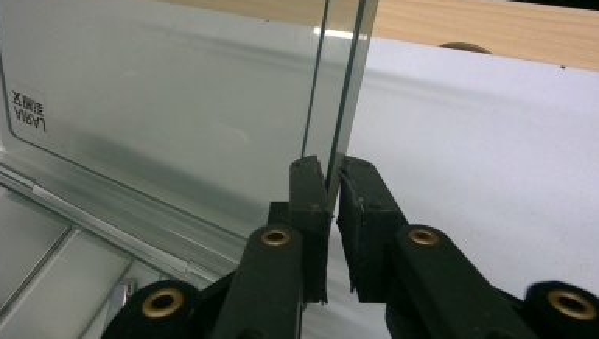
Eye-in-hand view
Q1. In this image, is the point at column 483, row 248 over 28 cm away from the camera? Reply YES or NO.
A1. NO.

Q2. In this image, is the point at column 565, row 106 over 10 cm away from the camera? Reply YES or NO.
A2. YES.

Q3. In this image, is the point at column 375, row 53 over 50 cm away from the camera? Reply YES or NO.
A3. NO.

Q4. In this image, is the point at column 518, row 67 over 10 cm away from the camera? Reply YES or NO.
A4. YES.

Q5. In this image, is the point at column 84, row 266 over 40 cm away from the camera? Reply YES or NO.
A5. NO.

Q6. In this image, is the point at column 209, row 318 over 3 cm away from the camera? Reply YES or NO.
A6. YES.

